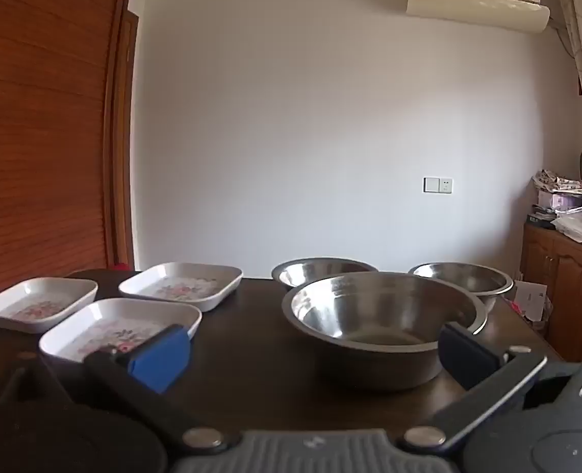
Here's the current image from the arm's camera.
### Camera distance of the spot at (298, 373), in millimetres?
319

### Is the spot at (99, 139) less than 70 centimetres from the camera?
no

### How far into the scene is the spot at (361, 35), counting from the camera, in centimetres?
222.1

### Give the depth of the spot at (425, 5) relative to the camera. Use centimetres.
192.3

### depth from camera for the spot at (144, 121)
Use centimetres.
264.1

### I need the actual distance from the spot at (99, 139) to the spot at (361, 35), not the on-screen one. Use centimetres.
181.3

